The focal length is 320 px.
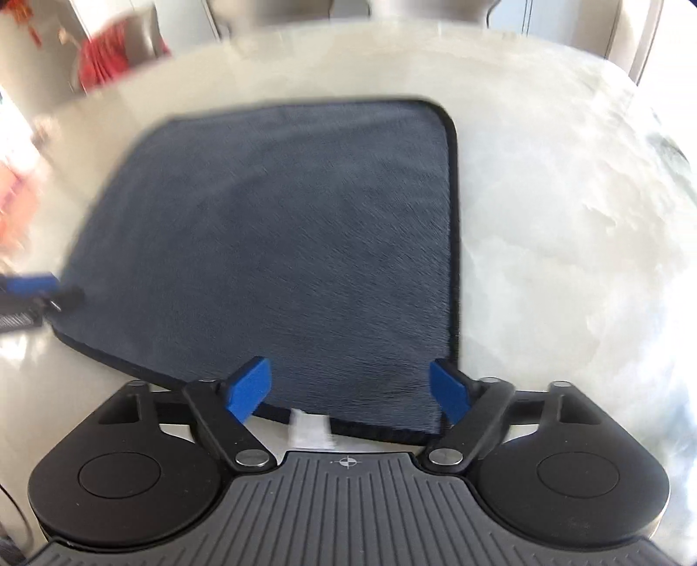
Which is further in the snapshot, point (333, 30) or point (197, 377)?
point (333, 30)

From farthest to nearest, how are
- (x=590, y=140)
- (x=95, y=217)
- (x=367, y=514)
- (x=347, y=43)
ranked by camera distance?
(x=347, y=43) → (x=95, y=217) → (x=590, y=140) → (x=367, y=514)

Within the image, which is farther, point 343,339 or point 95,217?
point 95,217

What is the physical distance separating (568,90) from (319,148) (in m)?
0.334

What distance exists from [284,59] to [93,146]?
1.130 ft

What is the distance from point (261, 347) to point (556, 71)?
50.0 centimetres

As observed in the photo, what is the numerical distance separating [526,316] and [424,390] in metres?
0.079

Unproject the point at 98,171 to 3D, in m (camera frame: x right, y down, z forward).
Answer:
(-0.347, -0.163, 0.331)

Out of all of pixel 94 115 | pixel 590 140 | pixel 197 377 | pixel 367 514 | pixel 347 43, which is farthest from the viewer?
pixel 94 115

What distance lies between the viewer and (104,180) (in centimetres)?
31.5

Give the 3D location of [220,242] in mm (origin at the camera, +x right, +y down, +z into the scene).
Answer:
(-95, -34, 226)

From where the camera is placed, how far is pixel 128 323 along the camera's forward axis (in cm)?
20.6

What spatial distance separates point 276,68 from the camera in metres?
0.365

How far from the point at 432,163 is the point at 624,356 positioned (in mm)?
203

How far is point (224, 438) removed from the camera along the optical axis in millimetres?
63

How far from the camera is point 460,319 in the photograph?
0.606 ft

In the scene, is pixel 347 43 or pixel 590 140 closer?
pixel 590 140

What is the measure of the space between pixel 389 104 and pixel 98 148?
0.449m

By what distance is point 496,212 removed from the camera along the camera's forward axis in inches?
8.45

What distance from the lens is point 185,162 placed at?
0.922 ft

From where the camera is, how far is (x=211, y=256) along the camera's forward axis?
222mm

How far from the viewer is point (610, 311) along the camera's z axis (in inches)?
6.69

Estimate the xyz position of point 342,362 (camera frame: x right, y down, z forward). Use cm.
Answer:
(-0.4, 4.1, 18.0)
